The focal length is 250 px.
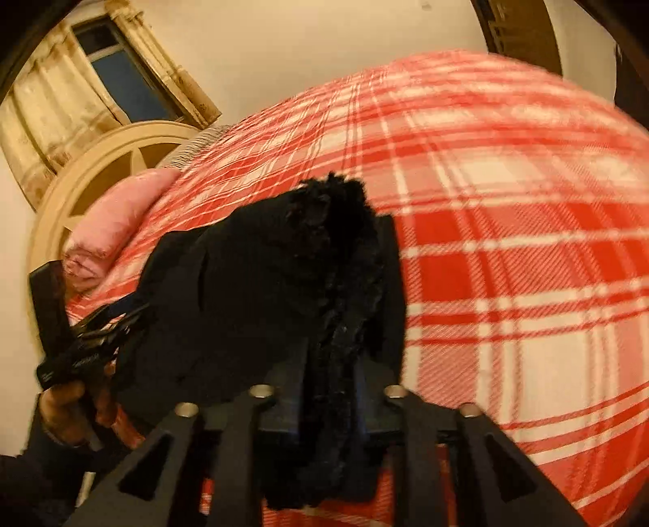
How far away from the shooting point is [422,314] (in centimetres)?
13.1

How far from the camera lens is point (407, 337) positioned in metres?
0.13

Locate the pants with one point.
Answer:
[284,284]

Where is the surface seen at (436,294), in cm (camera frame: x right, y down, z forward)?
(6.3, 0.9, 13.4)

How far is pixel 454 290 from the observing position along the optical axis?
0.13 meters

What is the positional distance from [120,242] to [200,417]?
88.5 centimetres

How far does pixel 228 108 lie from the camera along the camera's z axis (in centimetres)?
155.7

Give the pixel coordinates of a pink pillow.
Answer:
[114, 227]

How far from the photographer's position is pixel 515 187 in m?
0.15

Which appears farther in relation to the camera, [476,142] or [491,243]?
[476,142]

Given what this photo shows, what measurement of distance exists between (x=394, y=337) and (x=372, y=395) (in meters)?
0.06

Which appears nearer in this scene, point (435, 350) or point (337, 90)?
point (435, 350)

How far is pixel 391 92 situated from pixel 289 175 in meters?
0.33

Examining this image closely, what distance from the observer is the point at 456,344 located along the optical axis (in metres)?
0.11

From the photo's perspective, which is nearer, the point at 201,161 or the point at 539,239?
the point at 539,239

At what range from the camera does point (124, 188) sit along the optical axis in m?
0.68

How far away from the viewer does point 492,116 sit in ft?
0.75

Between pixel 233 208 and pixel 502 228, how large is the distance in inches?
13.82

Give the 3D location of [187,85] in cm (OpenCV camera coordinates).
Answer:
(-107.5, -149.2, 125.4)
